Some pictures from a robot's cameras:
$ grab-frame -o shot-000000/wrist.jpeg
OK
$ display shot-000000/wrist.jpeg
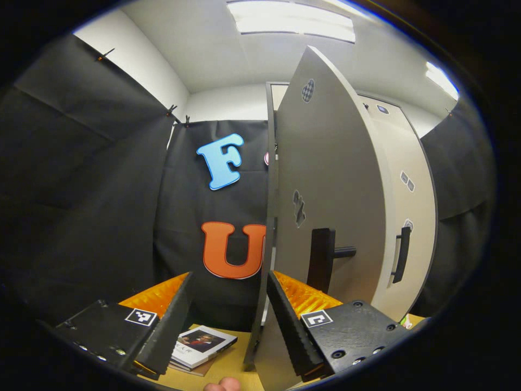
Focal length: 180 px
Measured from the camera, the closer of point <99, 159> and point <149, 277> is point <99, 159>.
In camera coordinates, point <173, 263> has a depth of 61.1 cm.
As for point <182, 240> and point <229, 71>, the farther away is point <229, 71>.
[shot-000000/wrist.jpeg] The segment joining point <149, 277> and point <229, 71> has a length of 192.2 cm.
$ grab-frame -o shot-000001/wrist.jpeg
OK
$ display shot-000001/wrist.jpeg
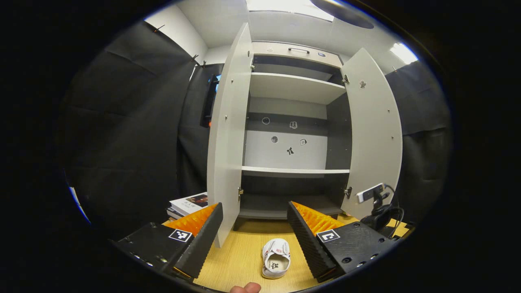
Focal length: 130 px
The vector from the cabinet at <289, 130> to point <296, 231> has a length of 65.1 cm.
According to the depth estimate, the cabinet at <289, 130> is 70.4 cm from the camera.
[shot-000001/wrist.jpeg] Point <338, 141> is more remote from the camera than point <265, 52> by 11.0 cm.
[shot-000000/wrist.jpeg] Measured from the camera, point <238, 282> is 66.1 cm away.
